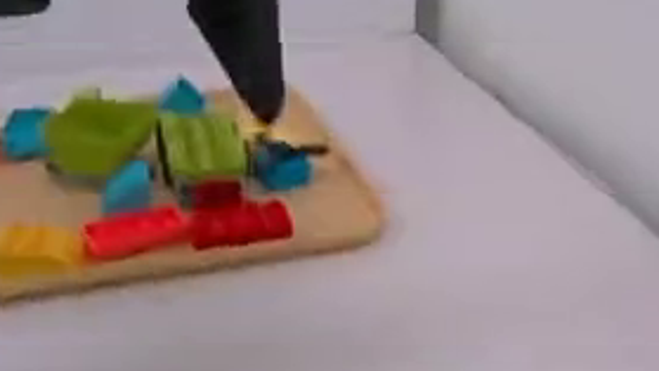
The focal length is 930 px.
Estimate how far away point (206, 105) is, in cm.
80.1
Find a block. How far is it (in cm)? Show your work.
Pixel: (121, 235)
Edge pixels: (83, 243), (187, 222)
Apparent span = √((187 - 83)² + (243 - 222)²) = 106 px
Real span ≈ 6.7 cm
Depth = focal length × real span / apparent span = 930 × 6.7 / 106 = 58.8 cm
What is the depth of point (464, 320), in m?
0.553
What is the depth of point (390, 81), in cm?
87.3
